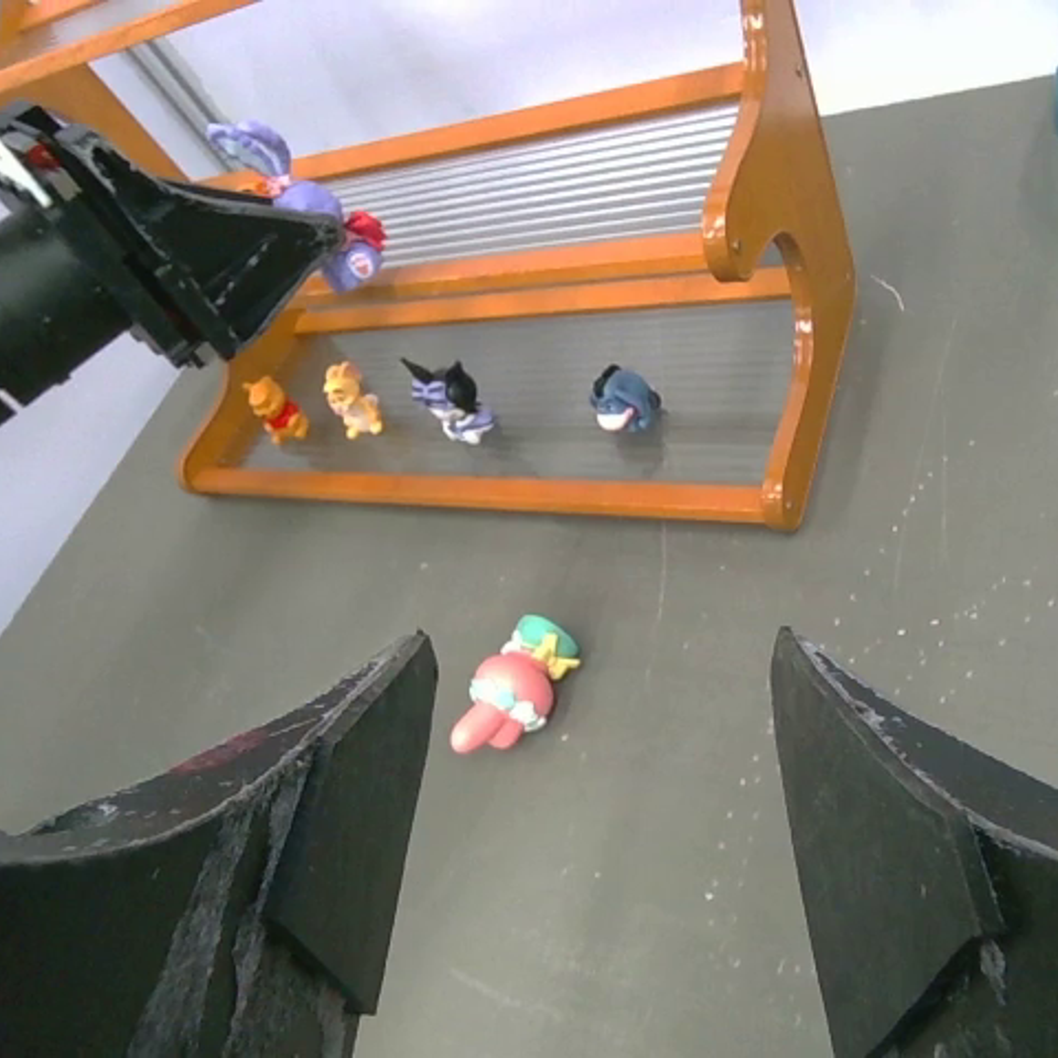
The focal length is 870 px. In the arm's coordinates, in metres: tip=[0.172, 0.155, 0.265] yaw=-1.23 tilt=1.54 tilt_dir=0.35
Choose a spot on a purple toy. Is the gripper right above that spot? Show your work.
Purple toy: at (254, 144)
Where the gripper would land: (861, 964)
Error right in the picture ≈ -0.174 m
Error up in the picture ≈ 0.305 m
Picture right, in the arm's axes = (cos(yaw), sin(yaw)) = (cos(-1.23), sin(-1.23)) = (0.334, -0.942)
Picture up, in the arm's axes = (-sin(yaw), cos(yaw)) = (0.942, 0.334)
Move = error right × picture right + error up × picture up = -0.174 × (0.334, -0.942) + 0.305 × (0.942, 0.334) = (0.229, 0.266) m
Target = tip + move = (0.172, 0.155) + (0.229, 0.266) = (0.401, 0.421) m
Distance to move = √(0.229² + 0.266²) = 0.351 m
Lined up (within 0.02 m)? 0.351 ≥ 0.02, so no
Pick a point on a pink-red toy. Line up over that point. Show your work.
Pink-red toy: at (514, 695)
Where the gripper would land: (861, 964)
Error right in the picture ≈ -0.140 m
Error up in the picture ≈ 0.126 m
Picture right, in the arm's axes = (cos(yaw), sin(yaw)) = (cos(-1.23), sin(-1.23)) = (0.334, -0.942)
Picture up, in the arm's axes = (-sin(yaw), cos(yaw)) = (0.942, 0.334)
Move = error right × picture right + error up × picture up = -0.140 × (0.334, -0.942) + 0.126 × (0.942, 0.334) = (0.072, 0.174) m
Target = tip + move = (0.172, 0.155) + (0.072, 0.174) = (0.244, 0.329) m
Distance to move = √(0.072² + 0.174²) = 0.188 m
Lined up before the move (within 0.02 m)? 0.188 ≥ 0.02, so no
